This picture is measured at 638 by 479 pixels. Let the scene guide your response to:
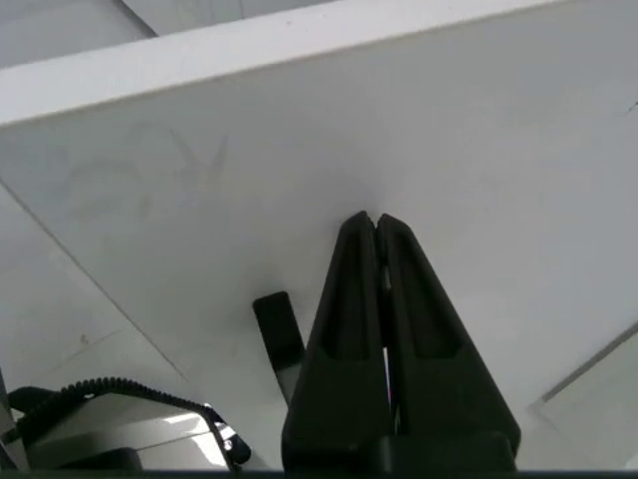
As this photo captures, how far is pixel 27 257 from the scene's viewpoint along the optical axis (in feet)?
3.20

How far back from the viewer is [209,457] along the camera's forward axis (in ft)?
1.74

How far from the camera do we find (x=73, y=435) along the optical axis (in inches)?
21.82

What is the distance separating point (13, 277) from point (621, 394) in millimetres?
1191

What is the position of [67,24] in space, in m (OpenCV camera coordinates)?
(-0.793, -0.680, 1.440)

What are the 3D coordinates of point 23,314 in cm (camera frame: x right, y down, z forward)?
(-57.9, 14.8, 90.0)

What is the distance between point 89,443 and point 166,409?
0.304 ft

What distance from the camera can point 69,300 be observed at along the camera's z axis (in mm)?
921

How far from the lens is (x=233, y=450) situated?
56.5 cm

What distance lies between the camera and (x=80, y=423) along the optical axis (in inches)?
22.24

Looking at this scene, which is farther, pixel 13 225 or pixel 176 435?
pixel 13 225

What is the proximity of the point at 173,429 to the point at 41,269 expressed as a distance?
23.57 inches

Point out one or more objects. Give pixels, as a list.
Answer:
- handle (277, 341)

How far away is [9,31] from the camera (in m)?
1.43

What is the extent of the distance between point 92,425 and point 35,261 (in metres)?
0.55

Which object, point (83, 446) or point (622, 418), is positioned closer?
point (83, 446)

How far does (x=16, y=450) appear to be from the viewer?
1.226 feet
